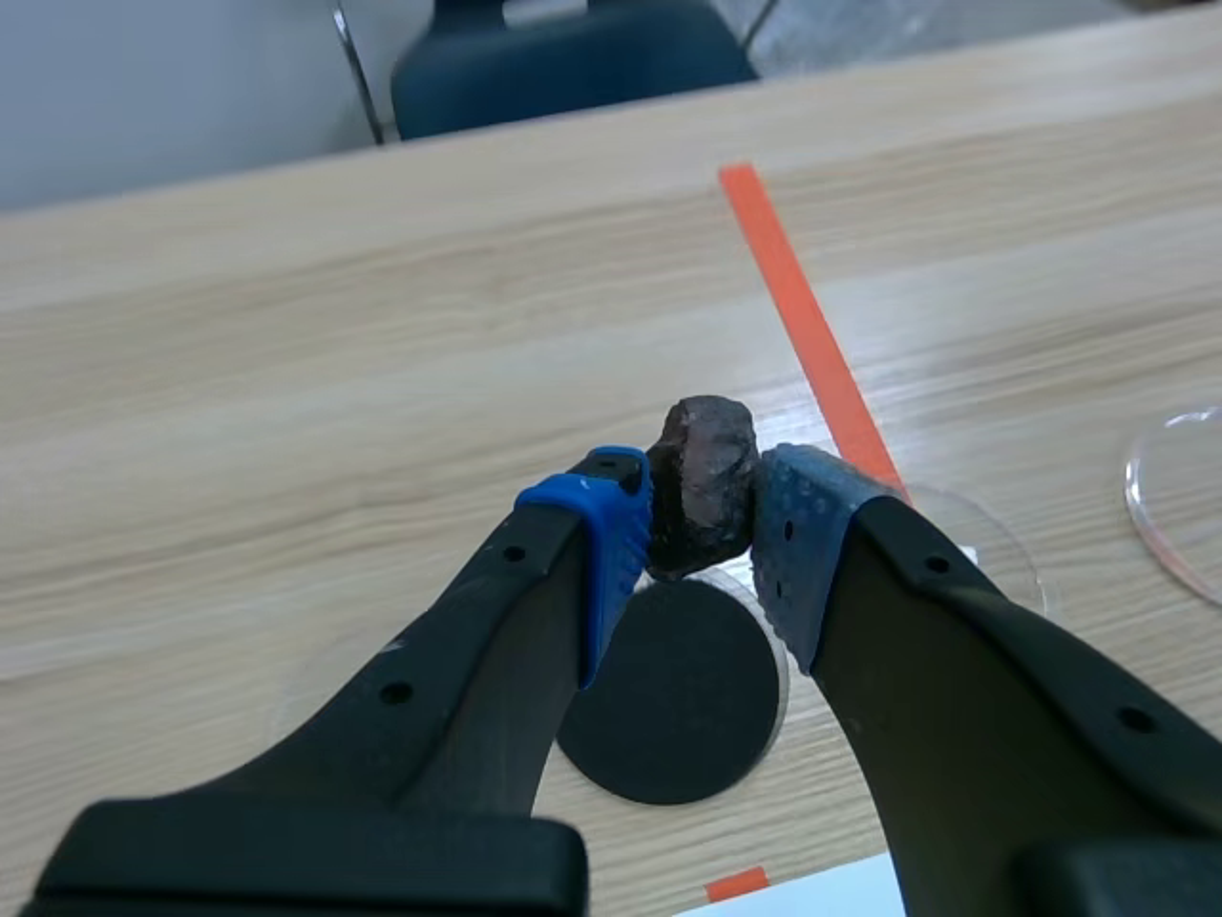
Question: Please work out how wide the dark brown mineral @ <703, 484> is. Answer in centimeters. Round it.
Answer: 2 cm

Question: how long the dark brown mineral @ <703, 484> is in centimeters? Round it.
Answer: 3 cm

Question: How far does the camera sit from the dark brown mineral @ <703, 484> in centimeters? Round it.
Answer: 13 cm

